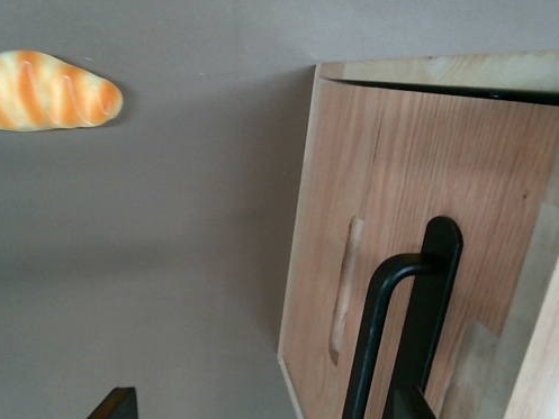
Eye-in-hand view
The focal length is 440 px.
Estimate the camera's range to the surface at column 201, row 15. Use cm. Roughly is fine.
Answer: 40
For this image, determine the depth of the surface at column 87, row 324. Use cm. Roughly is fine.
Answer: 46
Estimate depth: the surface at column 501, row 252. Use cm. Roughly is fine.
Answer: 17
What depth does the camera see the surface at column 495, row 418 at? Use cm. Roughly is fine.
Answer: 16
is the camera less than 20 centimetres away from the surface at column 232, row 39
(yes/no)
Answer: no
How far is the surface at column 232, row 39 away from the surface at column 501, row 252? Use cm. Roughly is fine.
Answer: 32
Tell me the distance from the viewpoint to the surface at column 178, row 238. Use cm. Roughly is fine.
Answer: 45
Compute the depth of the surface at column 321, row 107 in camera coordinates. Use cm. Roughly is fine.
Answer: 42
